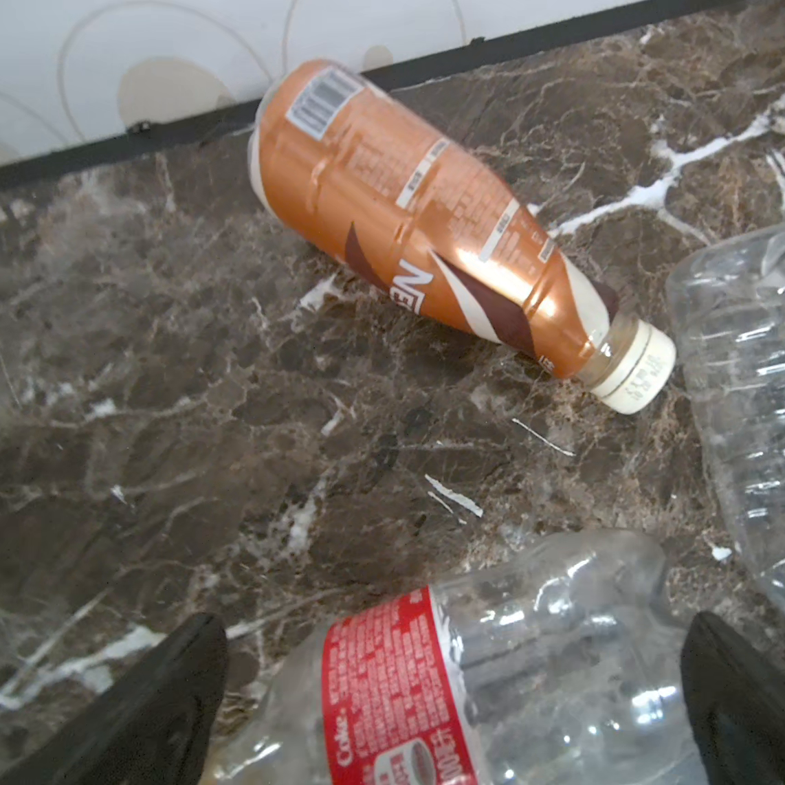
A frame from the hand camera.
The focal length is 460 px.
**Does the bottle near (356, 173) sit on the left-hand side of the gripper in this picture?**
yes

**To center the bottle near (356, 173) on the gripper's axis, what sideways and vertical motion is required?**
3.0 cm to the left, then 7.6 cm up

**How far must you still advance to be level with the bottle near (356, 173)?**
10.2 cm

